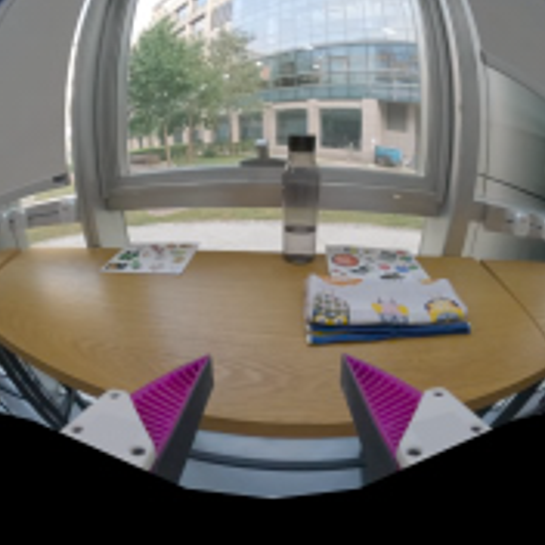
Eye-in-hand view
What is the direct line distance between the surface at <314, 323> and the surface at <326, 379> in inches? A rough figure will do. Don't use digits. Three inches
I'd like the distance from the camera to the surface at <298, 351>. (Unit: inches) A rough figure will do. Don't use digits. Eleven inches
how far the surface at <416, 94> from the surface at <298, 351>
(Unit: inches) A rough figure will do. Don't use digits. Twenty-one inches
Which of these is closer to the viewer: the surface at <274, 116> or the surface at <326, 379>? The surface at <326, 379>
